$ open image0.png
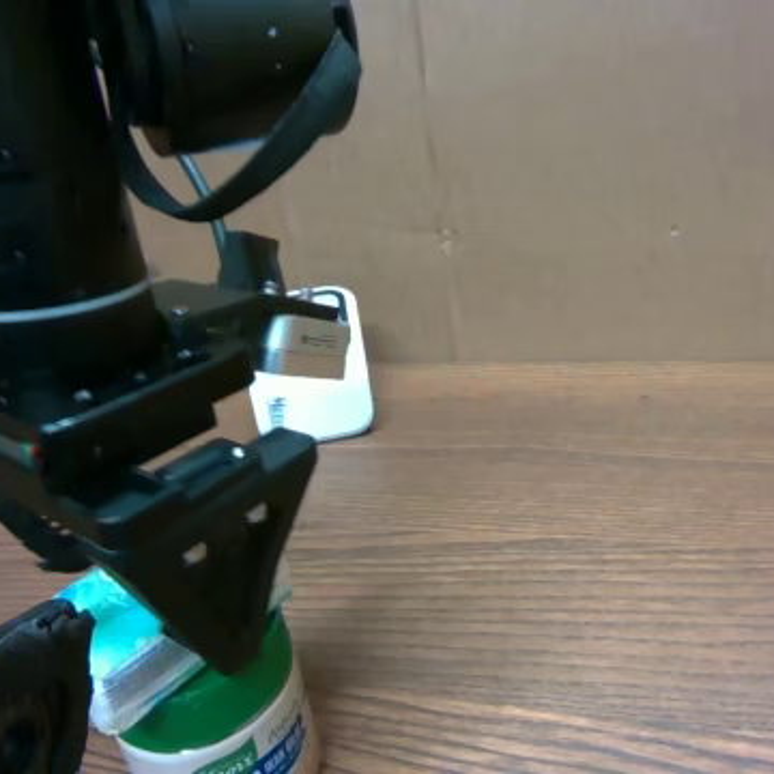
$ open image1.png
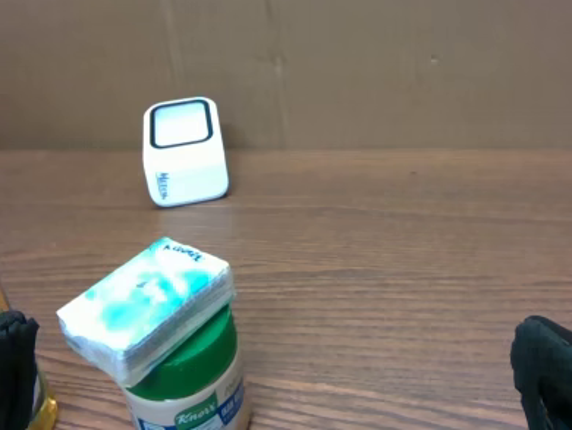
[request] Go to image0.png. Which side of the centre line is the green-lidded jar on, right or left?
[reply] Left.
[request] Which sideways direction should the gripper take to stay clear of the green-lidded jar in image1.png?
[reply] Right.
